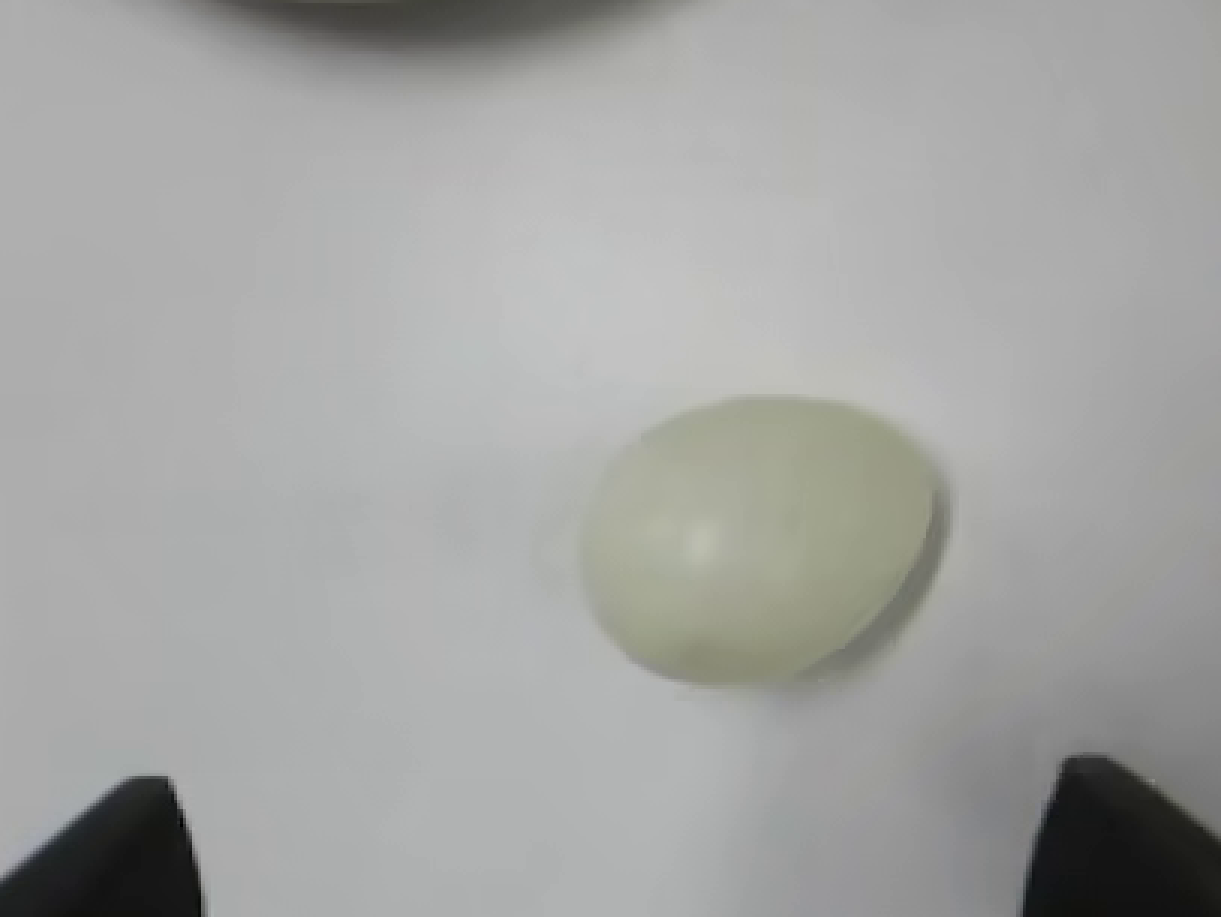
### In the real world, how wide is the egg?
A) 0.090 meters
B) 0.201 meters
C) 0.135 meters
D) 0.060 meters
D

